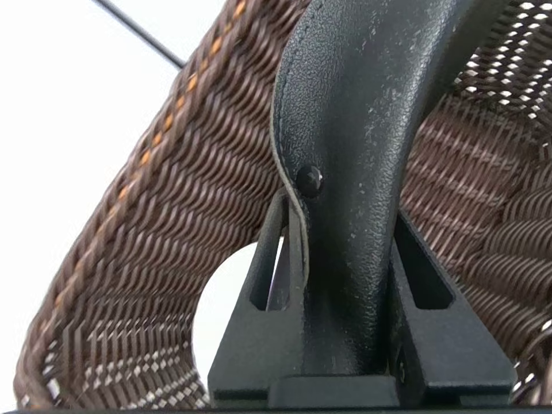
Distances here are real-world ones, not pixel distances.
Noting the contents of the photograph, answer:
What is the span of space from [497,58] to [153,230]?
0.21 meters

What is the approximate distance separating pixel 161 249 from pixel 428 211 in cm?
15.9

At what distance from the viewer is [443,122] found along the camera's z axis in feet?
0.75

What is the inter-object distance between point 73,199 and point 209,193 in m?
0.20

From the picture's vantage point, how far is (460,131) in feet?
0.73

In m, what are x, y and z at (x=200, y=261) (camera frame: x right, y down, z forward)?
(-0.047, 0.035, 0.242)

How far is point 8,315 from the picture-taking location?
0.37 metres

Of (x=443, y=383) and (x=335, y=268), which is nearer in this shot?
(x=443, y=383)

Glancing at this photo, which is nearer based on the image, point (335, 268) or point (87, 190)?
point (335, 268)

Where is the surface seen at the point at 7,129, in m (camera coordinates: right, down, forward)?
(-0.265, -0.077, 0.388)

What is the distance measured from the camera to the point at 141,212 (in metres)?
0.19

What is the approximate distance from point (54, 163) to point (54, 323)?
0.24 metres

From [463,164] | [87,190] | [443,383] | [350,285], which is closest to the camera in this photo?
[443,383]

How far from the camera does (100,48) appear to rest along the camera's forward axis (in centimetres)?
38.0

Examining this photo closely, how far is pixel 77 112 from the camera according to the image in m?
0.37

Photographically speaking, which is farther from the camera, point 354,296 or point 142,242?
point 142,242

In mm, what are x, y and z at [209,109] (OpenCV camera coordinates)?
(-34, -50, 194)

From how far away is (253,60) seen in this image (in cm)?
19.8

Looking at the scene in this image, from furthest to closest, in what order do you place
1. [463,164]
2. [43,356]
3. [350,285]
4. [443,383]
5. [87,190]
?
[87,190]
[463,164]
[43,356]
[350,285]
[443,383]

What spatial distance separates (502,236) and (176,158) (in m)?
0.18

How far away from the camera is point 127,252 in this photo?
0.652 feet

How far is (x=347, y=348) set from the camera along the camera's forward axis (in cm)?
9.4

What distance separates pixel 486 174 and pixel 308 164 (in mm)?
170
